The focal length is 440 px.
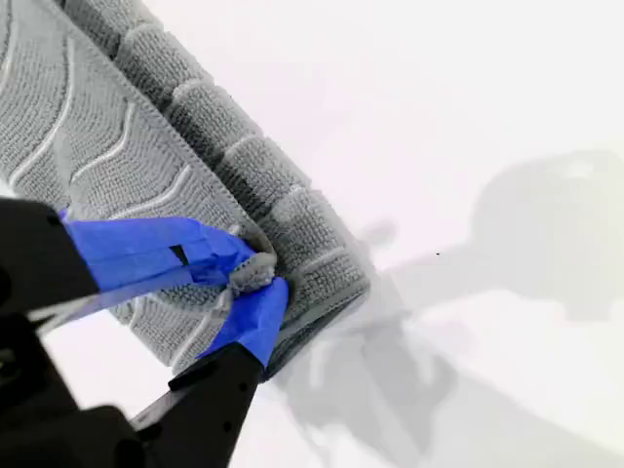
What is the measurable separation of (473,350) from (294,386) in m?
0.077

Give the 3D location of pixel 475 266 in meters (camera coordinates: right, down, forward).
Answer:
(0.055, 0.011, 0.152)

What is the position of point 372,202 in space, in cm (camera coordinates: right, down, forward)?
(2.0, -1.1, 15.5)

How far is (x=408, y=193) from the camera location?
151mm

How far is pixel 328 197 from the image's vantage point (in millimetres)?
160

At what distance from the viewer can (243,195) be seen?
0.158 metres

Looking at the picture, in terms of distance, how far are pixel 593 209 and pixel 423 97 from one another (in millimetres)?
62

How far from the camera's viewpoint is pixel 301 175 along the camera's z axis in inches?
6.26

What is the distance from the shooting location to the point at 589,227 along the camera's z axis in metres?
0.137

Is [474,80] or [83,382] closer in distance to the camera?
[474,80]

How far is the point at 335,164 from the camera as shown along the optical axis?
15.5 cm

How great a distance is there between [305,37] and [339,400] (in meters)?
0.141

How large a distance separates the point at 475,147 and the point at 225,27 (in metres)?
0.094

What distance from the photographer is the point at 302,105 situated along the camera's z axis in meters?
0.153

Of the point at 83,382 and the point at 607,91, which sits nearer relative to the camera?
the point at 607,91

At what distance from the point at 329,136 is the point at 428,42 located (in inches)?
1.68

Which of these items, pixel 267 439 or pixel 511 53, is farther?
pixel 267 439

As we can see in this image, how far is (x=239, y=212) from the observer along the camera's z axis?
15.3 cm

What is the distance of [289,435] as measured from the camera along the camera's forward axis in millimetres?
200

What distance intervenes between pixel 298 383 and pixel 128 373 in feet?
0.291

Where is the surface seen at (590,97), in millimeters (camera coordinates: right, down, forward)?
(78, -39, 125)
